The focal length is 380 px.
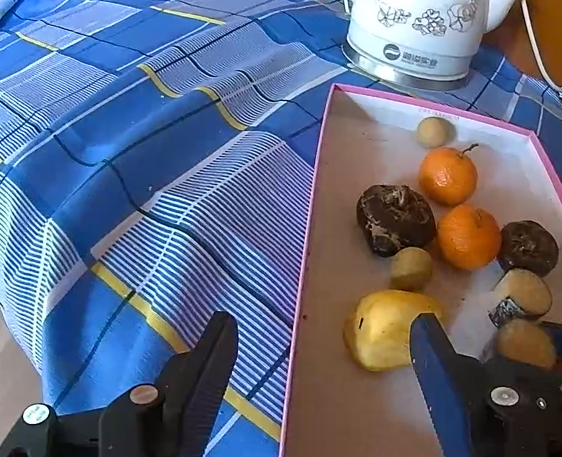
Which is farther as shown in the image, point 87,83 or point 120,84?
point 87,83

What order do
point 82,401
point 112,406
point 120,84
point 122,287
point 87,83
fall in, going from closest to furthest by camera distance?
point 112,406 → point 82,401 → point 122,287 → point 120,84 → point 87,83

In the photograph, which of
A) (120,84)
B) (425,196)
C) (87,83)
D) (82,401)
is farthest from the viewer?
(87,83)

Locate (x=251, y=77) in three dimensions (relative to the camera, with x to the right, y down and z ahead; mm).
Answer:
(-29, -135, 326)

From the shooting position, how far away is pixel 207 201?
219mm

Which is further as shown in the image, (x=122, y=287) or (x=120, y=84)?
(x=120, y=84)

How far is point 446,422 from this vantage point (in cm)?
7.5

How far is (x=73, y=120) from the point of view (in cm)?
27.1

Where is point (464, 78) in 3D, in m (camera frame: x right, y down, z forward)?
(0.217, -0.182, 0.398)

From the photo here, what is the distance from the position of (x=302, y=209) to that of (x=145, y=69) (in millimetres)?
212

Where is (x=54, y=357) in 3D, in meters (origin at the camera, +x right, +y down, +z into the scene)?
(-0.122, 0.068, 0.170)

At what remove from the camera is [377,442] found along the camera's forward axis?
5.94 inches

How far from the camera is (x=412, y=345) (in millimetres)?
111

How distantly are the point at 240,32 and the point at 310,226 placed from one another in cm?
29.6

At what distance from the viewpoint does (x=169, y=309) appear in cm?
17.6

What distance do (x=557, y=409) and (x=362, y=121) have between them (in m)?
0.274

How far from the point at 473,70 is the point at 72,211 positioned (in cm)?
47.4

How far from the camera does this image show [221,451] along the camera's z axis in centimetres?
15.5

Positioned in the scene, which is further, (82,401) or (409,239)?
(409,239)

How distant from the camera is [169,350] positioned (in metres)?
0.168

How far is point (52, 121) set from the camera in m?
0.268

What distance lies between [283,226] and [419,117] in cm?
16.2

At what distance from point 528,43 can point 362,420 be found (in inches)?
20.89
